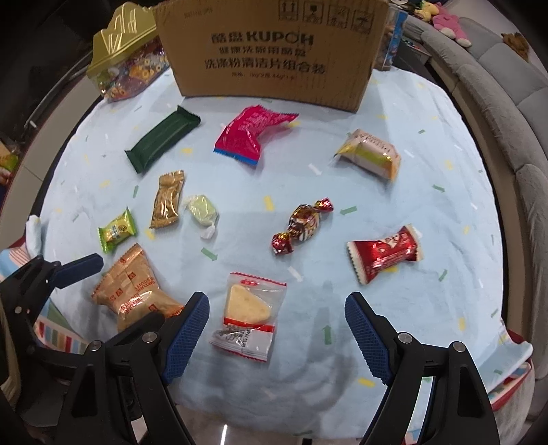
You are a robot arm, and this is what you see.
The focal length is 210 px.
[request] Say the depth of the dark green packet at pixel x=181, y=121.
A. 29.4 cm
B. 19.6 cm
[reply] B.
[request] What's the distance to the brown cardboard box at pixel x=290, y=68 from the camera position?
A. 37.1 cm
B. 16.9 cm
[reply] B.
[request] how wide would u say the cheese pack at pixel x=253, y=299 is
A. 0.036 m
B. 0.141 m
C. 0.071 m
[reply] A.
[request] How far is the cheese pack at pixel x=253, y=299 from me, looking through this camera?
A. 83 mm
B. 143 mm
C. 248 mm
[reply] B.
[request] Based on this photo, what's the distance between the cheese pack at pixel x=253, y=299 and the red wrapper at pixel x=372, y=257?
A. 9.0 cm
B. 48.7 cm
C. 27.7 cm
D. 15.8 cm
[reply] A.
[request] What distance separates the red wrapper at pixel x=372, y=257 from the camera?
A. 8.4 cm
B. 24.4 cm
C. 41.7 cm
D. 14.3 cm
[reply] D.
